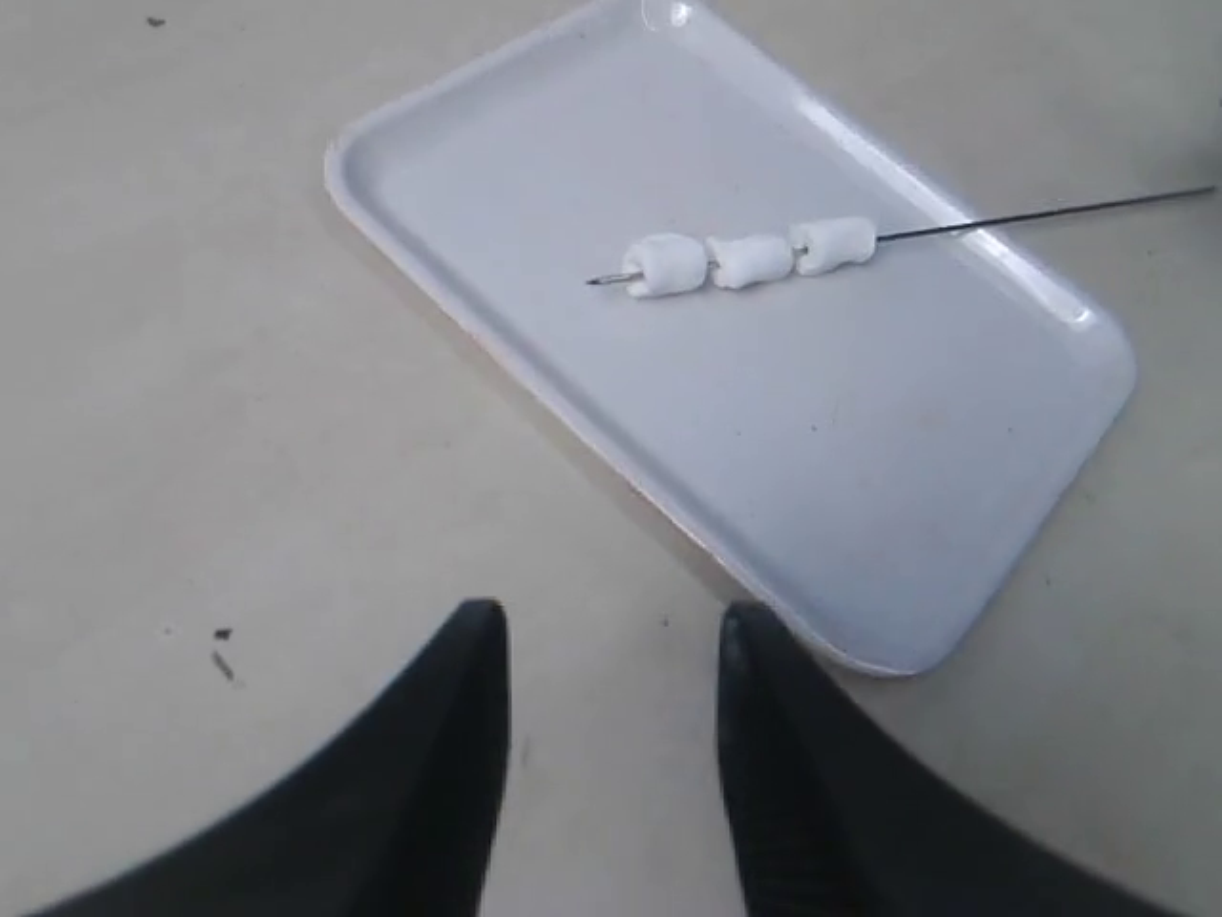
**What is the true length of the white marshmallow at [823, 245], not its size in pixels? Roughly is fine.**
29 millimeters

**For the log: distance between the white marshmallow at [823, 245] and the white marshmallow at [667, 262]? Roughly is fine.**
64 millimeters

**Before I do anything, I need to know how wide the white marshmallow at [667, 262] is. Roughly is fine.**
29 millimeters

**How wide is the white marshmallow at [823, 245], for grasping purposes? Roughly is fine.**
18 millimeters

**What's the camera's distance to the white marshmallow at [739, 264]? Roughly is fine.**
335 millimeters

